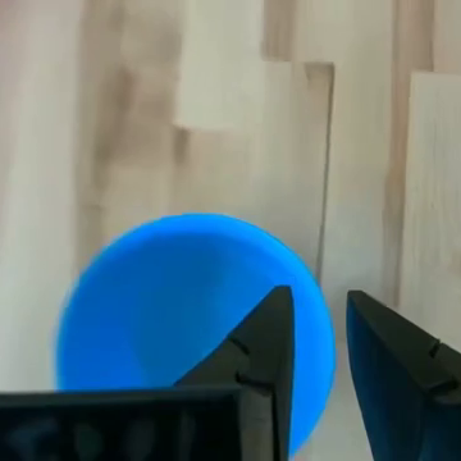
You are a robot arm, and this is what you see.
Tool tip moves 6 cm along its heading. Still short of the blue mini bowl @ 156,307 afterwards? Yes or no? Yes
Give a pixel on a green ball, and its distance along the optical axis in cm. This photo doesn't show any green ball.
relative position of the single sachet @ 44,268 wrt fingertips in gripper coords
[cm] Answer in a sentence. I don't see the single sachet anywhere in the frame.
